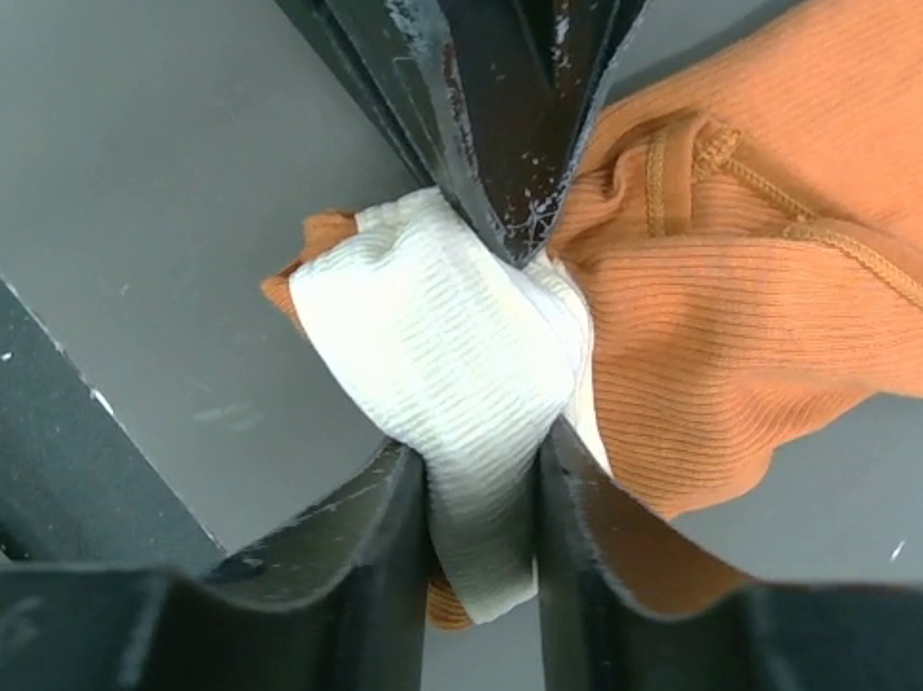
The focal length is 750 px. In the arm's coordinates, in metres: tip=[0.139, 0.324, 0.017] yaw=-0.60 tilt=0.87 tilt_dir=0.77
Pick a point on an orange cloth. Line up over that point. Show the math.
Orange cloth: pixel (858, 205)
Spot straight below the gripper: (484, 427)
Error right in the image ≈ 0.082 m
Error up in the image ≈ 0.046 m
Image right, in the arm's axes = (cos(yaw), sin(yaw)) = (cos(-0.60), sin(-0.60)) = (0.825, -0.565)
Image up, in the arm's axes = (-sin(yaw), cos(yaw)) = (0.565, 0.825)
Move = error right × image right + error up × image up = 0.082 × (0.825, -0.565) + 0.046 × (0.565, 0.825) = (0.094, -0.008) m
New position = tip + move = (0.139, 0.324) + (0.094, -0.008) = (0.233, 0.316) m
Length of the move = √(0.094² + (-0.008)²) = 0.094 m
Lined up to begin with (within 0.02 m)? 0.094 ≥ 0.02, so no
